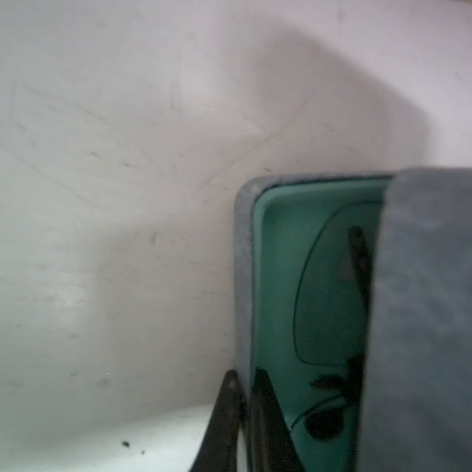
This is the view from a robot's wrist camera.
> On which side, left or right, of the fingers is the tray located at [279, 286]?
Right
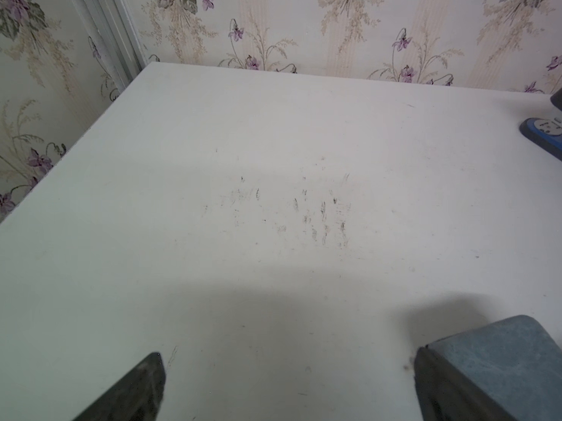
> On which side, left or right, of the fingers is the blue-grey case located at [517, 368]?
Right
